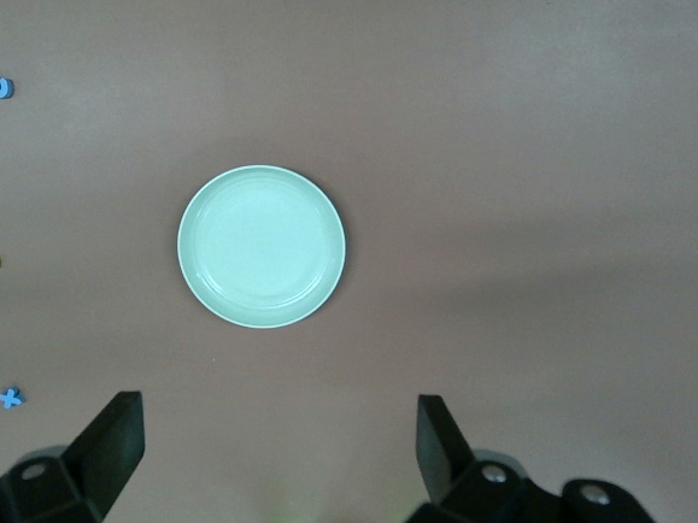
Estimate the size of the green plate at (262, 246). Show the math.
True size: about 20.2 cm
Edges: (176, 247), (346, 247)
Size in pixels = 346 - 176 = 170 px
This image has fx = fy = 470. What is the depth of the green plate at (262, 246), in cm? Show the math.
Depth = focal length * true size / size in pixels = 470 * 20.2 / 170 = 55.8 cm
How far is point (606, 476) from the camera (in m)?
0.638
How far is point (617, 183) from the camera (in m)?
0.562
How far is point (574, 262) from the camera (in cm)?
58.1
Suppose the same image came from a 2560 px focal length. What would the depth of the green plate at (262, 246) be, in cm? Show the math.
Depth = focal length * true size / size in pixels = 2560 * 20.2 / 170 = 304.2 cm
